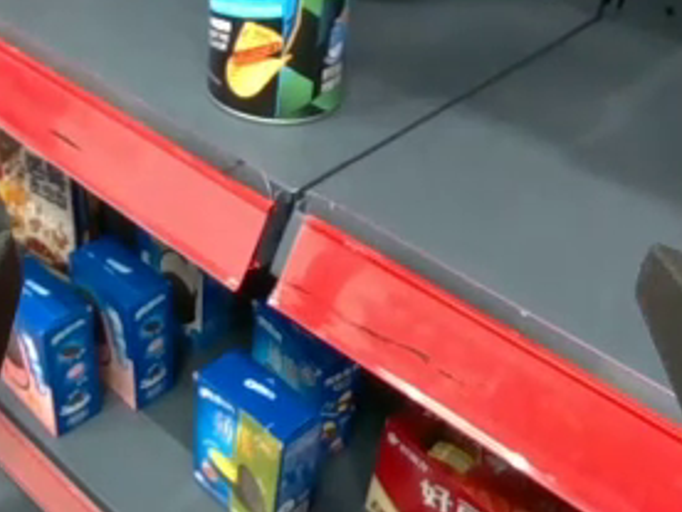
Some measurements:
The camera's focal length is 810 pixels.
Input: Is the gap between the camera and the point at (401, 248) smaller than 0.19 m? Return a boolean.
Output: False
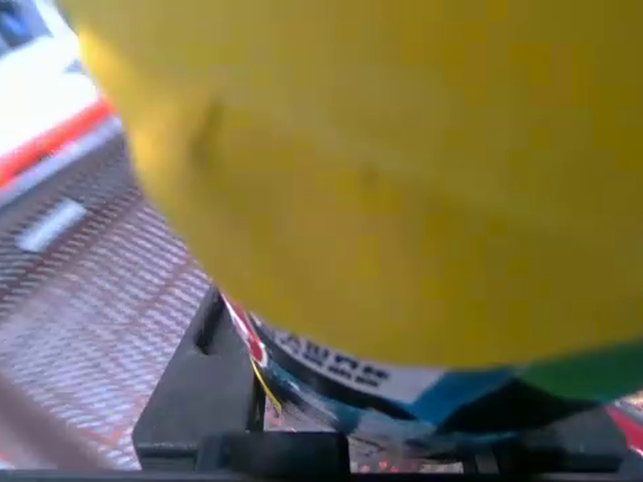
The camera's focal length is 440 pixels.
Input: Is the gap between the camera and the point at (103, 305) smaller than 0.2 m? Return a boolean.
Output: False
